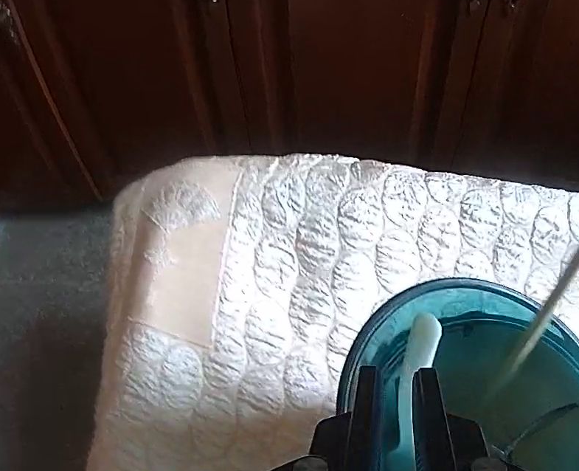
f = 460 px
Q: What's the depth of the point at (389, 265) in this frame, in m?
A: The point at (389, 265) sits about 0.309 m away.
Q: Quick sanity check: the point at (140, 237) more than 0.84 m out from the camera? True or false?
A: False
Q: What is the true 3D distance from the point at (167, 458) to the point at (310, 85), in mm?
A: That's roughly 649 mm.
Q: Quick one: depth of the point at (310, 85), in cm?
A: It's about 76.2 cm away.
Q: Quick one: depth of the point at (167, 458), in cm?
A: The point at (167, 458) sits about 26.6 cm away.
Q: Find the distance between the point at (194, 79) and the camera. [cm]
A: It's 76.7 cm away.
